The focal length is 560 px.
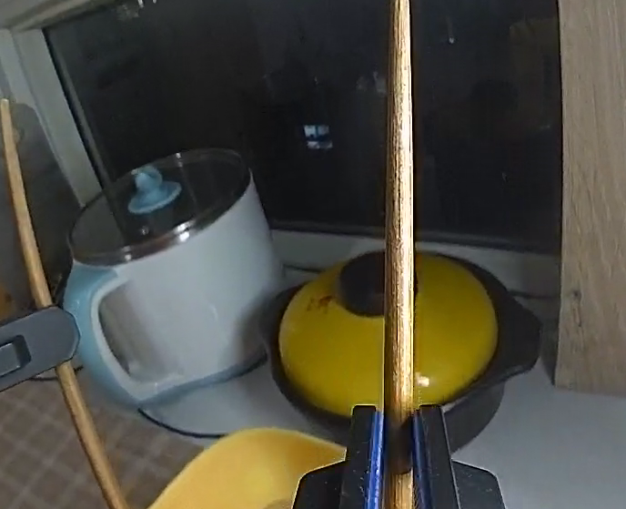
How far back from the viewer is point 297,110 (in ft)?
1.683

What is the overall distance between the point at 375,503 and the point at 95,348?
1.175ft

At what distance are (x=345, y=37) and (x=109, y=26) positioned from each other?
0.288 meters

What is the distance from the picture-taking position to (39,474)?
42.5 centimetres

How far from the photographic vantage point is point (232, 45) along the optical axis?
1.640 feet

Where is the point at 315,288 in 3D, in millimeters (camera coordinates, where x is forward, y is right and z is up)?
(391, 1, -23)

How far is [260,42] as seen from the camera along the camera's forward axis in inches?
19.05

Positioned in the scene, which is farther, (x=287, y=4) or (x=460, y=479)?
(x=287, y=4)

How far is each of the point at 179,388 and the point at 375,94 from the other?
0.978ft

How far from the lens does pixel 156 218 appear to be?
1.393 ft

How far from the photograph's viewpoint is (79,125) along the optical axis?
67.6 cm

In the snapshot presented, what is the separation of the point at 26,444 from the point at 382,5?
495 mm

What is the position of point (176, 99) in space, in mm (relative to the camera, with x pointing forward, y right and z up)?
(578, -150, 166)

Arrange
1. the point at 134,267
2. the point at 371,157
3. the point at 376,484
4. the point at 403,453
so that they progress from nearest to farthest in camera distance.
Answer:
the point at 376,484 → the point at 403,453 → the point at 134,267 → the point at 371,157

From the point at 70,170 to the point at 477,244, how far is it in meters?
0.520

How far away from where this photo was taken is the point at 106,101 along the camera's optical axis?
63.7cm

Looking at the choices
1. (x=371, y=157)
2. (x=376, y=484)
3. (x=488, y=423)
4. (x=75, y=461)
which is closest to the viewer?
(x=376, y=484)

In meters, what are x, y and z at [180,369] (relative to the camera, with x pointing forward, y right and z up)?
(0.448, -0.111, -0.093)

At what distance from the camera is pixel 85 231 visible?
0.445m

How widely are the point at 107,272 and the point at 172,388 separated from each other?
0.392ft

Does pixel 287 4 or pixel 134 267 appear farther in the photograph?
pixel 287 4

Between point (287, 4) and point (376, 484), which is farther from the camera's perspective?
point (287, 4)

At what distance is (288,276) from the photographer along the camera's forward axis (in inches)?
21.91
